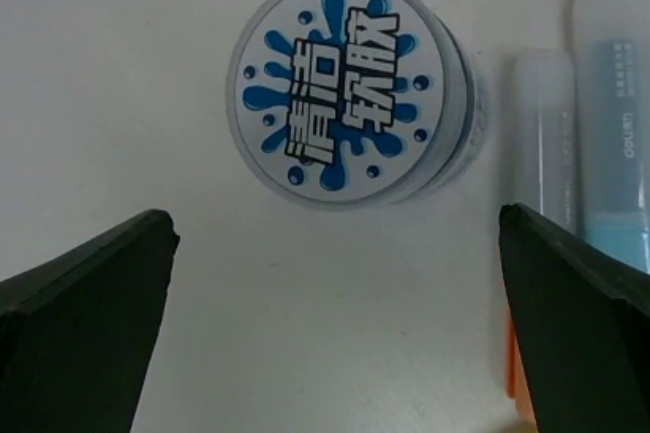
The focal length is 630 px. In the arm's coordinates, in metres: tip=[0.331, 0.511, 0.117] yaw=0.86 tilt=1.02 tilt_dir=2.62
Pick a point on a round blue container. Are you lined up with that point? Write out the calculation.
Round blue container: at (356, 101)
Going straight down, the gripper lands at: (412, 217)
Error right in the picture ≈ 0.002 m
Error up in the picture ≈ 0.030 m
Picture right, in the arm's axes = (cos(yaw), sin(yaw)) = (cos(0.86), sin(0.86)) = (0.652, 0.758)
Picture up, in the arm's axes = (-sin(yaw), cos(yaw)) = (-0.758, 0.652)
Move = error right · picture right + error up · picture up = 0.002 · (0.652, 0.758) + 0.030 · (-0.758, 0.652) = (-0.021, 0.021) m
New position = tip + move = (0.331, 0.511) + (-0.021, 0.021) = (0.310, 0.532) m
Distance to move = √((-0.021)² + 0.021²) = 0.030 m
Lined up (within 0.02 m)? 0.030 ≥ 0.02, so no
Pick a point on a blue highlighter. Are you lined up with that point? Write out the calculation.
Blue highlighter: at (612, 38)
Going straight down, the gripper lands at: (412, 217)
Error right in the picture ≈ 0.070 m
Error up in the picture ≈ 0.055 m
Picture right, in the arm's axes = (cos(yaw), sin(yaw)) = (cos(0.86), sin(0.86)) = (0.652, 0.758)
Picture up, in the arm's axes = (-sin(yaw), cos(yaw)) = (-0.758, 0.652)
Move = error right · picture right + error up · picture up = 0.070 · (0.652, 0.758) + 0.055 · (-0.758, 0.652) = (0.004, 0.089) m
New position = tip + move = (0.331, 0.511) + (0.004, 0.089) = (0.335, 0.600) m
Distance to move = √(0.004² + 0.089²) = 0.089 m
Lined up (within 0.02 m)? 0.089 ≥ 0.02, so no
